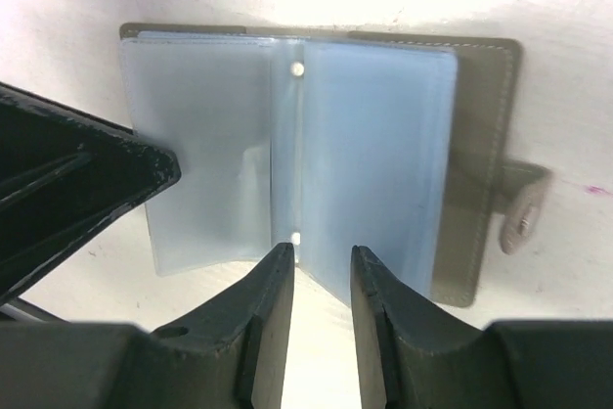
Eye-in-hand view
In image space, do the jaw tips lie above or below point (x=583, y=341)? Above.
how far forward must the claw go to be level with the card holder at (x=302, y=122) 0.050 m.
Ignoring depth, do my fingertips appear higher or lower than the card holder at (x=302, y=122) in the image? Lower.
